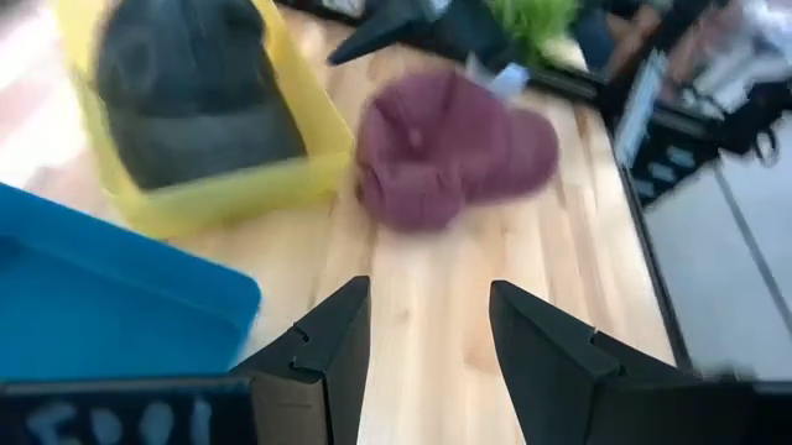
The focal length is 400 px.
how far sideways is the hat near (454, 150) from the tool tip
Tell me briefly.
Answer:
2 inches to the right or so.
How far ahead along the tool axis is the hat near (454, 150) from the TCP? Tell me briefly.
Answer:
Estimated 13 inches.
